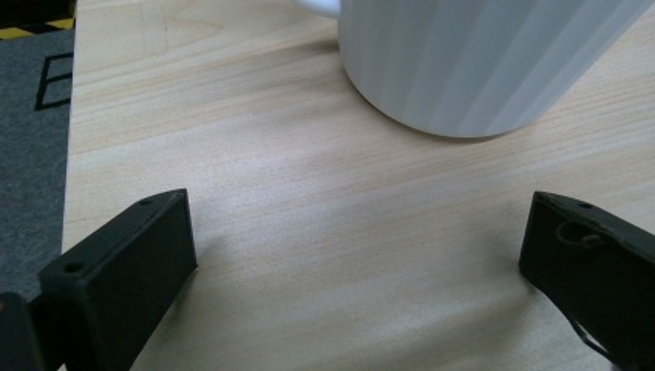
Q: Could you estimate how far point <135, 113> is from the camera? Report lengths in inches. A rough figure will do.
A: 5
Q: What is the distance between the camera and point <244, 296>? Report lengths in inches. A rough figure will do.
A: 4
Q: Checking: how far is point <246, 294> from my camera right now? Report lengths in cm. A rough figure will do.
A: 9
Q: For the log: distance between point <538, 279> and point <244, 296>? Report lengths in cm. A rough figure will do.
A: 8
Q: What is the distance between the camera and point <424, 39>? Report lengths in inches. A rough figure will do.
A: 3
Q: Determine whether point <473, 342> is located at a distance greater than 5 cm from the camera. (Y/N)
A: Y
